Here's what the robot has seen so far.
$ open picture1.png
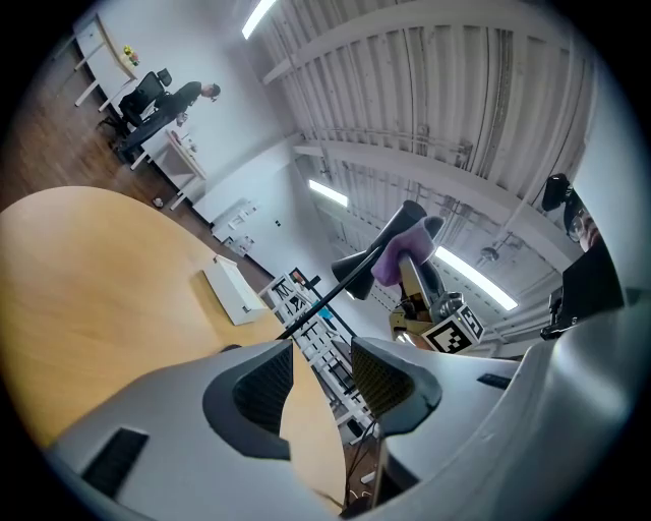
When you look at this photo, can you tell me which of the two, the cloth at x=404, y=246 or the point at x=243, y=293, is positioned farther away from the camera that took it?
Looks like the point at x=243, y=293.

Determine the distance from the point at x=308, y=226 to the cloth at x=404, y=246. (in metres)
Close to 4.80 meters.

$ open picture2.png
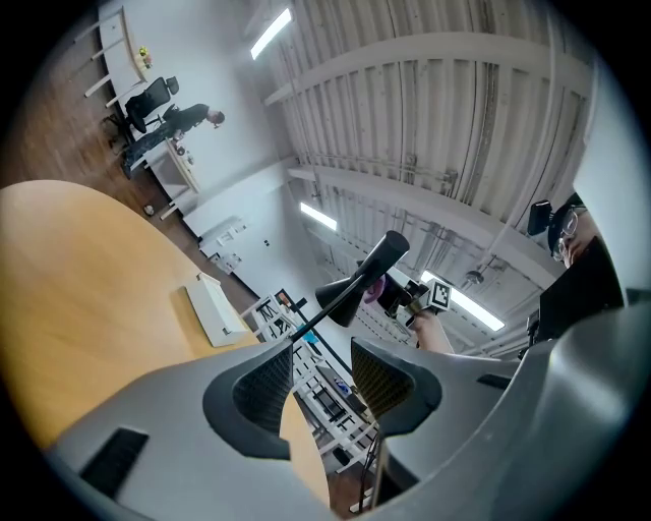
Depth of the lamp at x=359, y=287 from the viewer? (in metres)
The lamp at x=359, y=287 sits about 0.31 meters away.

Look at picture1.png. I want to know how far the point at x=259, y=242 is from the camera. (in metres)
It's roughly 4.09 meters from the lens.

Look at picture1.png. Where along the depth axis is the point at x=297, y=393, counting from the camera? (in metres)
About 0.39 meters.

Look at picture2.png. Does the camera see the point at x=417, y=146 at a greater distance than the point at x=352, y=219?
no

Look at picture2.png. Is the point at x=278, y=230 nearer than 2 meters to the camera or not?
no

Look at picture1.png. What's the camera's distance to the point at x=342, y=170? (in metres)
Around 2.90 meters.

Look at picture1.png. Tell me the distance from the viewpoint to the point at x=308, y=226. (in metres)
The camera is 4.87 meters from the point at x=308, y=226.

